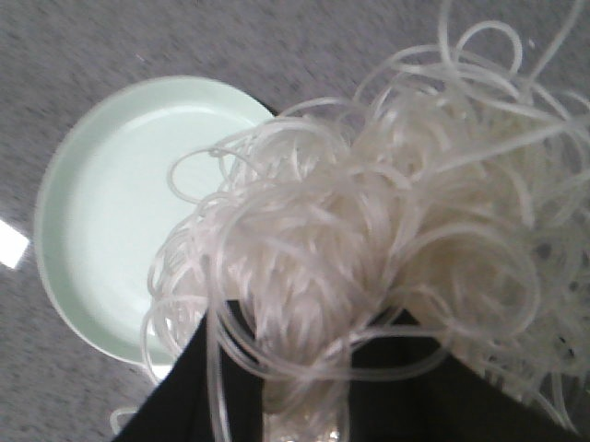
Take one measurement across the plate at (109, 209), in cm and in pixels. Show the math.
Actual span ≈ 17.4 cm
Opposite edges: (64, 319), (194, 78)
Span in the image = √((194 − 64)² + (319 − 78)²) = 274 px
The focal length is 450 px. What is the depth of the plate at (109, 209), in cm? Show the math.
Depth = focal length × actual span ÷ span in the image = 450 × 17.4 ÷ 274 = 28.6 cm
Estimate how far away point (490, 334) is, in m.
0.120
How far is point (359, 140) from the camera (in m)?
0.140
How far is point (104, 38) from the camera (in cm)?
35.5
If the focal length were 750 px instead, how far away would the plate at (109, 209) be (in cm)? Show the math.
Depth = focal length × actual span ÷ span in the image = 750 × 17.4 ÷ 274 = 47.6 cm
